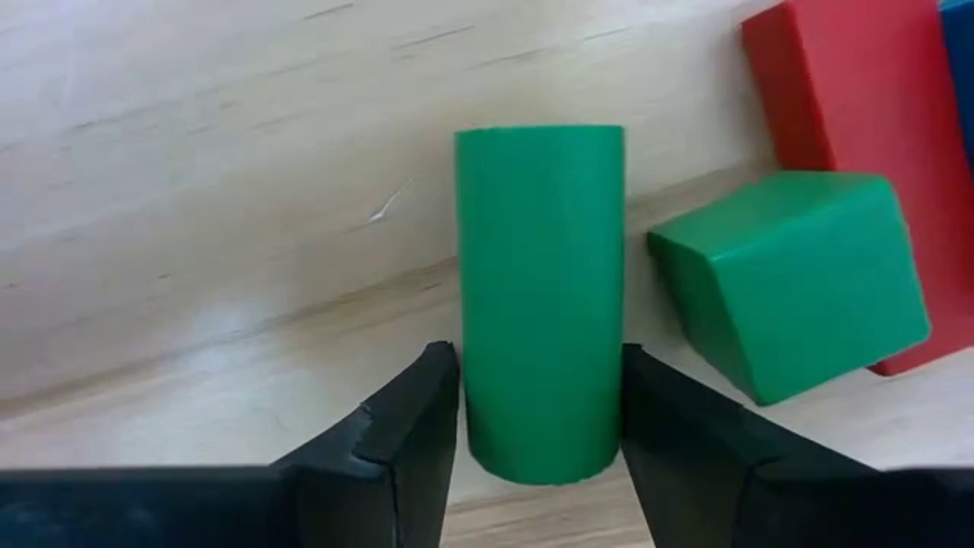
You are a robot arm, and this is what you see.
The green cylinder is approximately three centimetres in width.
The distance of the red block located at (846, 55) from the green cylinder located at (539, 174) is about six centimetres.
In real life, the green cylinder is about six centimetres long.
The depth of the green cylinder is eight centimetres.
